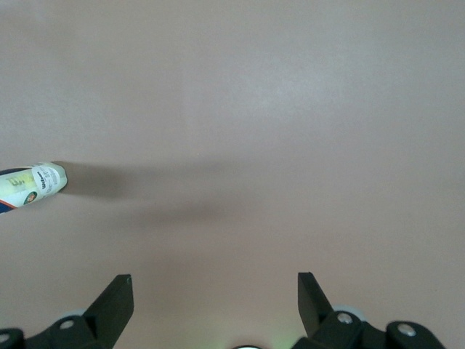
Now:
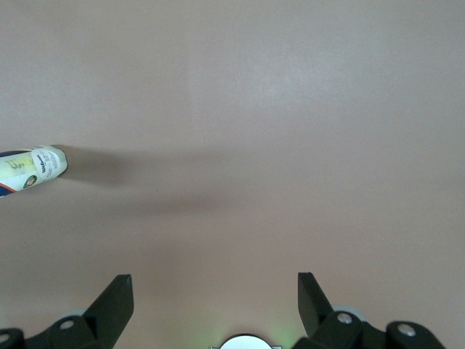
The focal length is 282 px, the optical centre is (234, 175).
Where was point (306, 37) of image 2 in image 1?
[296, 50]
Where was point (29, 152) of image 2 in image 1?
[29, 169]
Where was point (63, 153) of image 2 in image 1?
[63, 169]
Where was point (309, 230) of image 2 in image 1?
[306, 238]
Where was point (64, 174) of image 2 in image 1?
[64, 189]
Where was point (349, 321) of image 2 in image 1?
on the gripper
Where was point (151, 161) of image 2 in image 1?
[149, 175]
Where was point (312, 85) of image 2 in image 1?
[303, 96]
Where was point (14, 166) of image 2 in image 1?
[15, 184]
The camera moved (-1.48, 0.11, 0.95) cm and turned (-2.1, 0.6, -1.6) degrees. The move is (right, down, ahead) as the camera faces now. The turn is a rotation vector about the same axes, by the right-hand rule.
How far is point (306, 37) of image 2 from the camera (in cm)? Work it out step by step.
In image 1: (296, 50)
Lens distortion: small
Without the rotation = (296, 50) rotated by (2.1, -0.6, 1.6) degrees = (298, 40)
Parallax in x = 298 - 306 = -8 px, too small to triangulate
Depth by eye ≈ 55.0 cm
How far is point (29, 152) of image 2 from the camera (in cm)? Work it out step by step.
In image 1: (29, 169)
Lens distortion: small
Without the rotation = (29, 169) rotated by (2.1, -0.6, 1.6) degrees = (24, 153)
Parallax in x = 24 - 29 = -5 px, too small to triangulate
Depth by eye ≈ 51.6 cm
